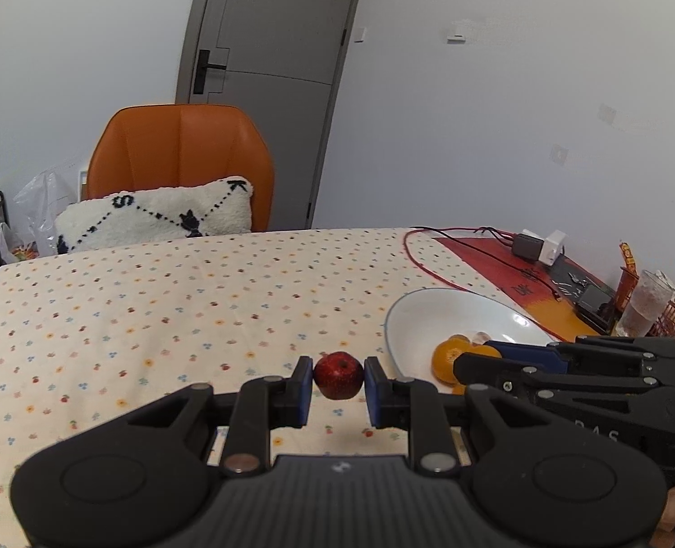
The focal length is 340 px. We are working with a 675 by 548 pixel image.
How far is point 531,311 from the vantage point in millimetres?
452

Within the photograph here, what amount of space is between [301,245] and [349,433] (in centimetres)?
30.8

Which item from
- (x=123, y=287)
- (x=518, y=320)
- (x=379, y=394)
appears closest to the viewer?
(x=379, y=394)

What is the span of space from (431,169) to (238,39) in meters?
1.18

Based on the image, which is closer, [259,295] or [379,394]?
[379,394]

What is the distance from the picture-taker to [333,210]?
1917 mm

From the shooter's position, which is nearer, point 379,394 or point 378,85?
point 379,394

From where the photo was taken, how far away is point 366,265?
0.47 meters

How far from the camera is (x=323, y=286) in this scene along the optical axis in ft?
1.31

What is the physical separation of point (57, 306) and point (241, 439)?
0.33 m

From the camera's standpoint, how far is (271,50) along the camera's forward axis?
1465 mm

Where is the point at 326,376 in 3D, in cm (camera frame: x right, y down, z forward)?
(-0.5, 4.3, 13.7)

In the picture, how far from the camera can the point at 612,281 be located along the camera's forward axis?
26.55 inches

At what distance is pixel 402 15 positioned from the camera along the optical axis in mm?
1214

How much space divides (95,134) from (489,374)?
1.86m

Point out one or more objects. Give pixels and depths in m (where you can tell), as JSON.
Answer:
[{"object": "white cushion", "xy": [160, 219], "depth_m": 0.651}, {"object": "red cable", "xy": [416, 263]}, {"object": "orange chair", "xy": [181, 164], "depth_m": 0.773}, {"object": "small dark red fruit", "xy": [338, 374], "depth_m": 0.136}, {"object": "bowl", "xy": [434, 312], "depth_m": 0.348}]

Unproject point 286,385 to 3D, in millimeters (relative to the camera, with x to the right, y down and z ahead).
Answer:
(-17, 38, 109)

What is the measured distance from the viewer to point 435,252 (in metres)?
0.56
